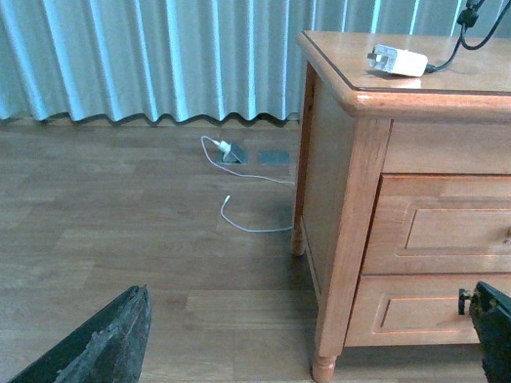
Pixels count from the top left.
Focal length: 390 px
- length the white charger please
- 6.3 centimetres.
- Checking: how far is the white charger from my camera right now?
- 39.7 centimetres.
